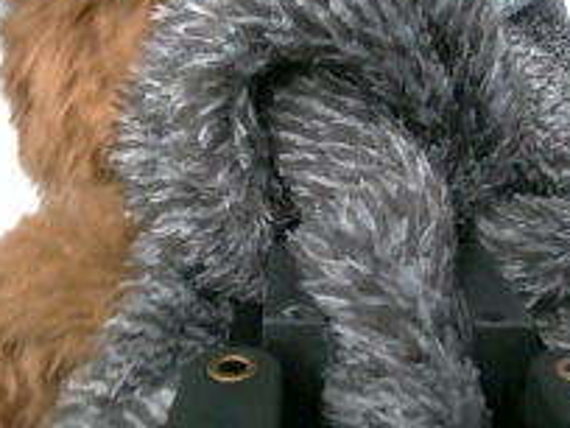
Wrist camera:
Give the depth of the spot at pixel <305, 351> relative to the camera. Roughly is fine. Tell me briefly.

The distance from the camera to the spot at pixel <305, 351> is 0.08 m.

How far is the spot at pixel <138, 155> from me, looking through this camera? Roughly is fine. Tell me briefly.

The spot at pixel <138, 155> has a depth from the camera of 0.09 m.

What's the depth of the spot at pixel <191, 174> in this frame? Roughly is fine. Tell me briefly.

The spot at pixel <191, 174> has a depth from the camera of 0.09 m.

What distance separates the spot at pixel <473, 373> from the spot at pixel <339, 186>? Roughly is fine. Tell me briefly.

distance from the spot at pixel <473, 373> to the spot at pixel <339, 186> is roughly 0.03 m

